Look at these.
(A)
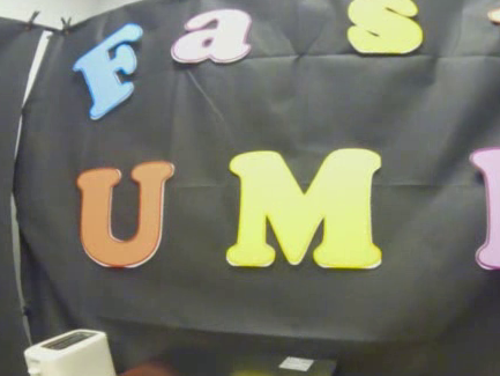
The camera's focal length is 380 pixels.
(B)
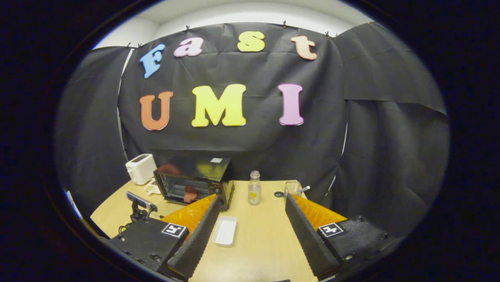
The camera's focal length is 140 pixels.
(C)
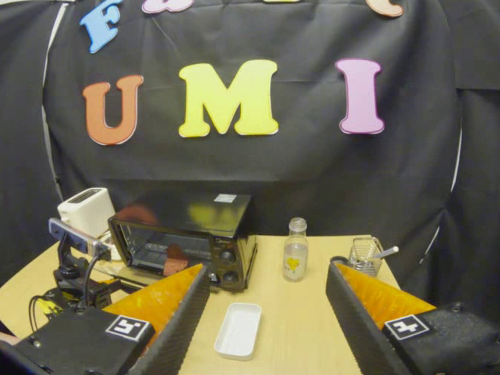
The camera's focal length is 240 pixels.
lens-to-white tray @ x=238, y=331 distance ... 41 cm
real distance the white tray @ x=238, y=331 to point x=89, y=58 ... 122 cm
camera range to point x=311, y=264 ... 63 cm
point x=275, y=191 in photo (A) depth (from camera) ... 84 cm
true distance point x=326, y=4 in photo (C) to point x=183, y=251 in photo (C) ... 106 cm
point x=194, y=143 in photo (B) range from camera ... 82 cm
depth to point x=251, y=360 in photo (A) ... 59 cm
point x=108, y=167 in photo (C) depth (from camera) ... 87 cm
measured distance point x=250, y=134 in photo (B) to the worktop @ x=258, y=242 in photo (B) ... 66 cm
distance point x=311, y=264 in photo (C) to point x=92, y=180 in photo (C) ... 98 cm
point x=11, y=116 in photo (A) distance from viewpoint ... 103 cm
